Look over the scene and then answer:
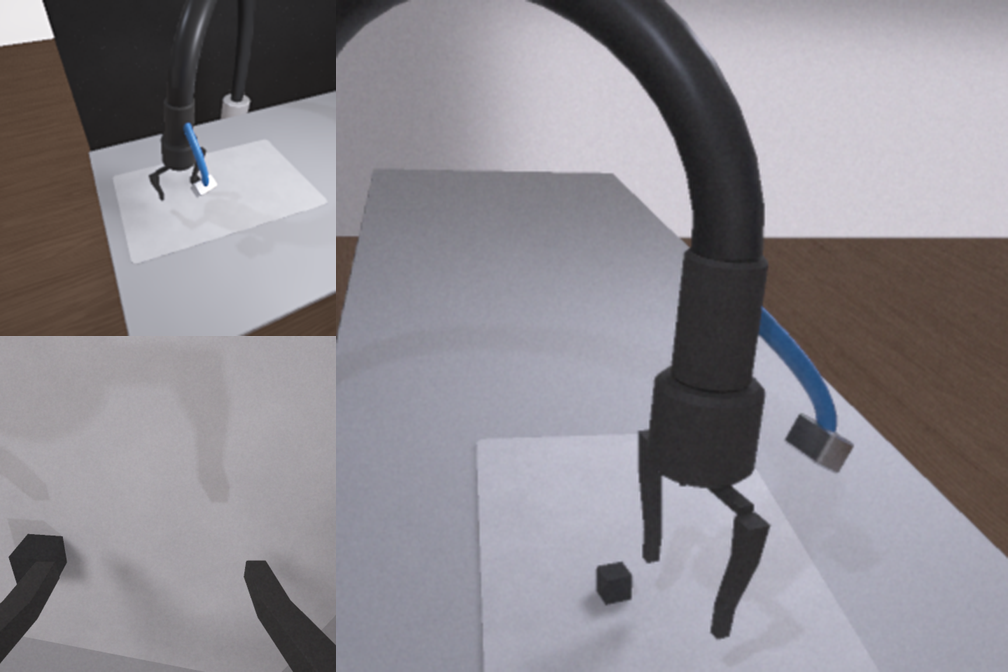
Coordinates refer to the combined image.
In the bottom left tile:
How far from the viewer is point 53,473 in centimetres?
13.4

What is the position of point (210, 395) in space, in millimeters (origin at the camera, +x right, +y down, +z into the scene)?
(18, -47, 113)

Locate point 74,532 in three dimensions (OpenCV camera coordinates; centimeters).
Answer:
(-5.3, 1.6, 15.2)

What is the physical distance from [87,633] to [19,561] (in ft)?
0.301

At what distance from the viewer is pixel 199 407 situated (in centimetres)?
11.6

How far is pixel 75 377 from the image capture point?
11.2cm

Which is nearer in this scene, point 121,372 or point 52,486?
point 121,372

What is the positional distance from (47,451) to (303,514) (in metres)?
0.136

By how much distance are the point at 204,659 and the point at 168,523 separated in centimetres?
13.4

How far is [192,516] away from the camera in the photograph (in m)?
0.144

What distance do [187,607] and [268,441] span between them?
0.398ft

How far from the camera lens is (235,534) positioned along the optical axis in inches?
5.88

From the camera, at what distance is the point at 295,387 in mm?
111

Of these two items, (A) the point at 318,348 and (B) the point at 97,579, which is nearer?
(A) the point at 318,348

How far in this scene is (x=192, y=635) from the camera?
0.196m

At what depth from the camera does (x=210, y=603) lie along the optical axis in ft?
0.583
